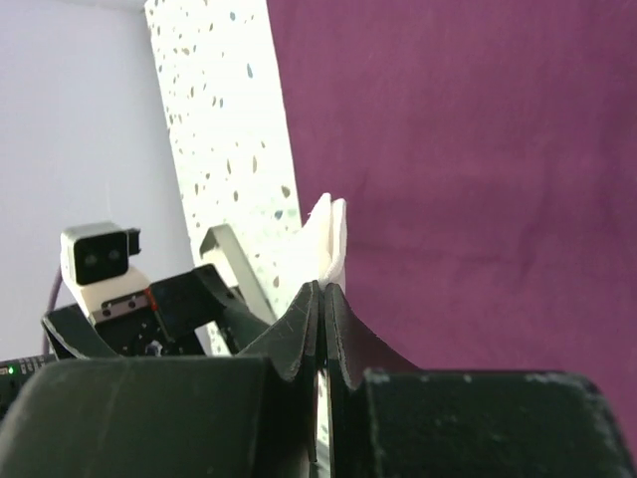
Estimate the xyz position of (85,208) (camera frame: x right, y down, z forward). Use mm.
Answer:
(-430, -65, 691)

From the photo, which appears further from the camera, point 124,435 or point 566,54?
point 566,54

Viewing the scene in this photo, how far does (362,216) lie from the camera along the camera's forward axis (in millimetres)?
396

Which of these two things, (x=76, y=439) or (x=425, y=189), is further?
(x=425, y=189)

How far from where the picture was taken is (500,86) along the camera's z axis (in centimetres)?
26.7

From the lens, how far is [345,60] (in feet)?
1.19

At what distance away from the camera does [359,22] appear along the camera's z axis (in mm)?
341

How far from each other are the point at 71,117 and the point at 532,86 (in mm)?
713

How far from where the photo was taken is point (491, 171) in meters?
0.29

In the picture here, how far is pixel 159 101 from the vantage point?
2.463 feet

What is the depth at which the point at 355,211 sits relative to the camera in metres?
0.40

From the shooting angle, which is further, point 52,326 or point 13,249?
point 13,249

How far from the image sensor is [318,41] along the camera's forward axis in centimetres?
38.4

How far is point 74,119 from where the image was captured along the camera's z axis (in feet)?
2.18

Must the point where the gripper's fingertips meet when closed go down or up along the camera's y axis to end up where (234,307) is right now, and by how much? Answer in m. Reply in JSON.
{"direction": "down", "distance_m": 0.033}

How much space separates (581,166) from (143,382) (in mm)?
279

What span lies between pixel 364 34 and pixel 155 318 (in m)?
0.30

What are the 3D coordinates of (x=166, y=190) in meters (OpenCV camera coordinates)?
(-0.319, -0.109, 0.778)

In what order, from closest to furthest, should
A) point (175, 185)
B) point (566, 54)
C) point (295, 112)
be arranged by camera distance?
point (566, 54)
point (295, 112)
point (175, 185)

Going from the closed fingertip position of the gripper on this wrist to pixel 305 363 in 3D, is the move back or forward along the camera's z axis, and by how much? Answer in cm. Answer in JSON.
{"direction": "back", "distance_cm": 7.3}

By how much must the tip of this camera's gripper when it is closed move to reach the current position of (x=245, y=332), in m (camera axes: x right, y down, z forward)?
(-0.063, 0.051, 0.163)

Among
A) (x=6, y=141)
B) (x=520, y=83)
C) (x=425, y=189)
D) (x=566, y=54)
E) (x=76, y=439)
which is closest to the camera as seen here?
(x=76, y=439)

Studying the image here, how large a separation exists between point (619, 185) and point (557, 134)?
0.05 m

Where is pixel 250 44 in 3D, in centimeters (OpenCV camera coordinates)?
(-9.3, -24.4, 47.2)

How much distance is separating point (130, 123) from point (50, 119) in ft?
0.41

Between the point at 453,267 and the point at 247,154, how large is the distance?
332mm

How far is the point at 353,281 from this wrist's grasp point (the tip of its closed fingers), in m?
0.28
